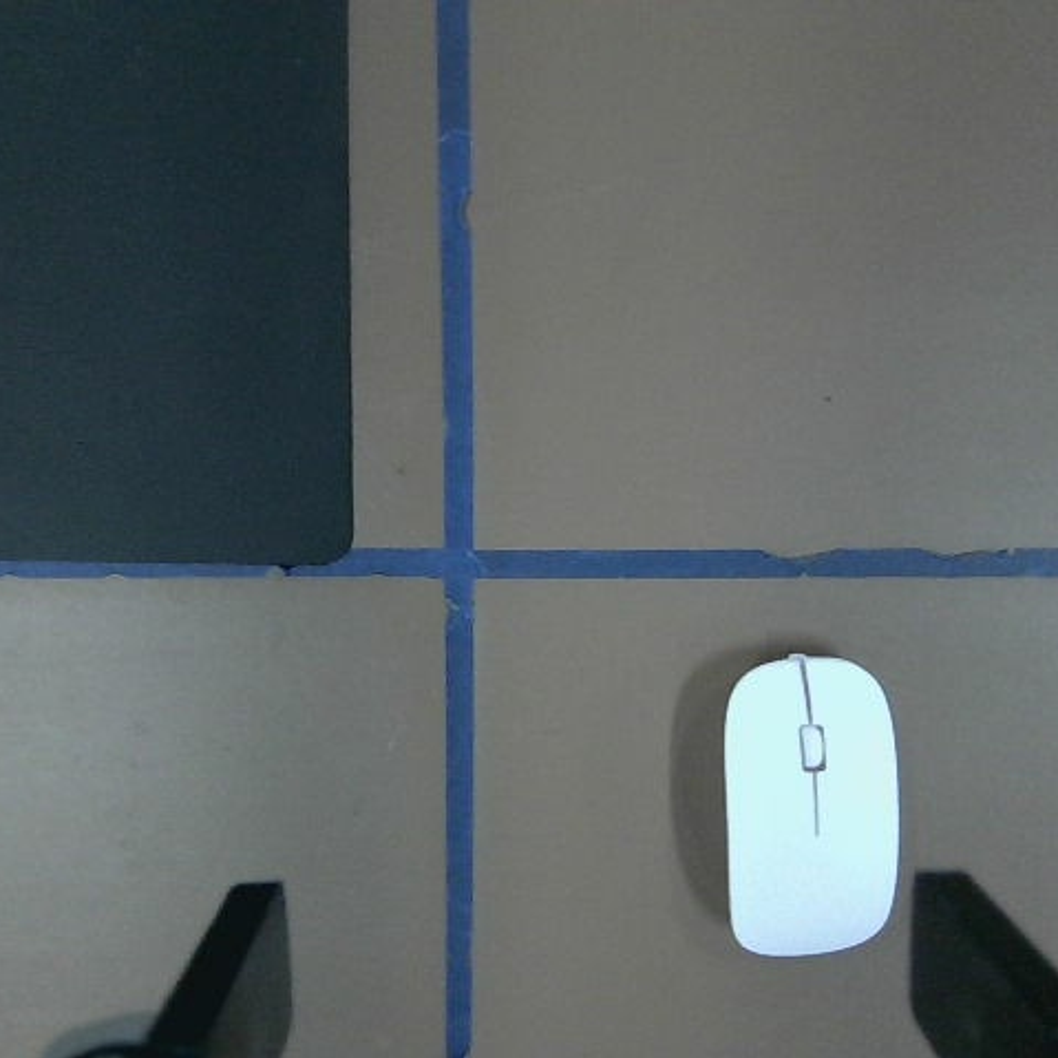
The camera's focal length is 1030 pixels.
how long is the thing, the mouse at <809, 729>
Report lengths in millimetres. Roughly is fine. Don't use digits.

one hundred seven millimetres

How much distance separates the camera from the mouse at <809, 729> in millimetres? Roughly is fine. Don't use digits.

three hundred thirty-nine millimetres

Can I get the width of the mouse at <809, 729> in millimetres? Roughly is fine. Don't use digits.

fifty-seven millimetres

